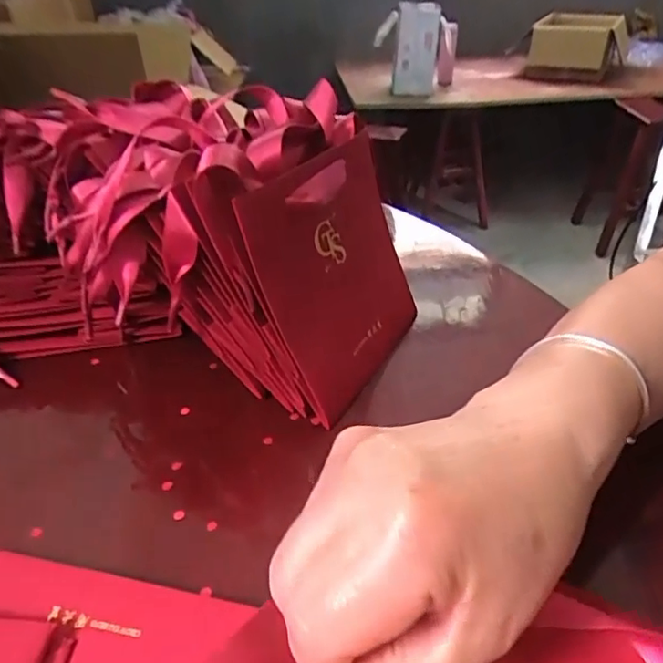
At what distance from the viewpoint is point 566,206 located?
2574 mm

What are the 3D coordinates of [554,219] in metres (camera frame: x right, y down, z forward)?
(1.003, -0.502, 2.607)

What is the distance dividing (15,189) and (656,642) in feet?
1.481

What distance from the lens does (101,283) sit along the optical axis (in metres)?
0.351

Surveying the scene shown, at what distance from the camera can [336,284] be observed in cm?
36.4

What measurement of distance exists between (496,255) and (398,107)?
0.739m

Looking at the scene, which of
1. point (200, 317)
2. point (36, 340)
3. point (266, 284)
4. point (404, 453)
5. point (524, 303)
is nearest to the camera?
point (404, 453)

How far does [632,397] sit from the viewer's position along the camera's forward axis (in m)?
0.236

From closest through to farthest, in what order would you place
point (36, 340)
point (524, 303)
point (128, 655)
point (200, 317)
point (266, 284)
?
point (128, 655) → point (266, 284) → point (200, 317) → point (36, 340) → point (524, 303)

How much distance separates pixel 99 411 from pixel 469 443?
324mm

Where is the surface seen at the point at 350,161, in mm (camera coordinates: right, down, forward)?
(12, -105, 365)

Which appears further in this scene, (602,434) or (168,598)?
(168,598)

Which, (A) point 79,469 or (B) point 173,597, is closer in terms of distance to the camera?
(B) point 173,597

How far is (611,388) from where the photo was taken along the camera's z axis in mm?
233

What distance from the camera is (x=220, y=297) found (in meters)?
0.327

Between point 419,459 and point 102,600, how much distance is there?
0.165m

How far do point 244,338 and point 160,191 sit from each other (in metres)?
0.092

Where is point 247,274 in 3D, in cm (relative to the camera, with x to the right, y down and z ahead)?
(-4.4, -3.0, 30.6)

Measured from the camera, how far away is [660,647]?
20.5 centimetres

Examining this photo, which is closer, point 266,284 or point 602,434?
point 602,434

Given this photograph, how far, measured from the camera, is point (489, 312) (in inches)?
18.89

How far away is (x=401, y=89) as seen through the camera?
2704 millimetres

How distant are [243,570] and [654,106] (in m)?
2.499
